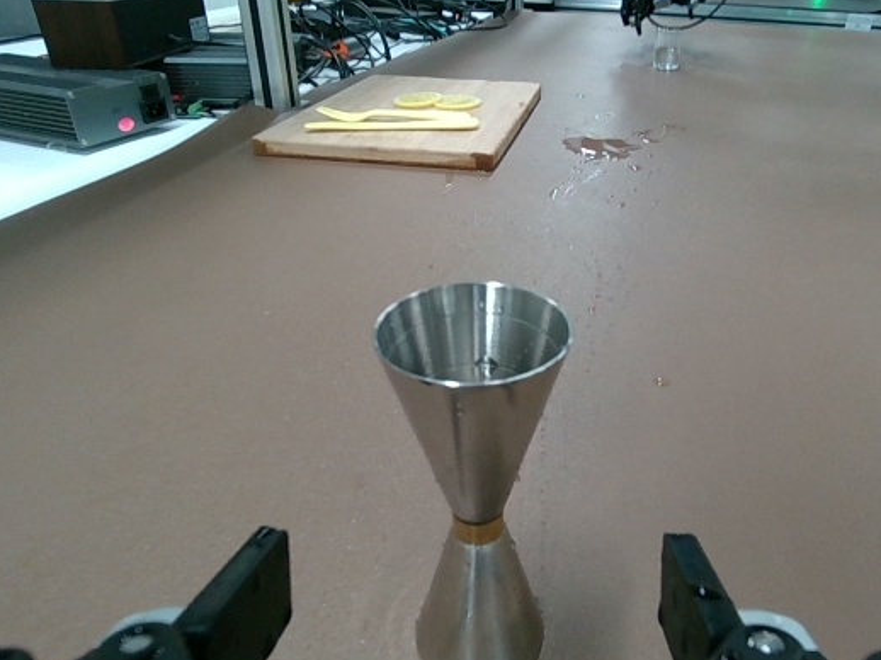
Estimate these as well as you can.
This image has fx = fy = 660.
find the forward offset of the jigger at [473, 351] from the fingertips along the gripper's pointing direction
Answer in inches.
0.7 inches
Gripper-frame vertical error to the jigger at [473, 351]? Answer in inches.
1.8 inches up
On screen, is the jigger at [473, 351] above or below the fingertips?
above
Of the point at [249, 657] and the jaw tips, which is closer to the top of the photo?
the jaw tips
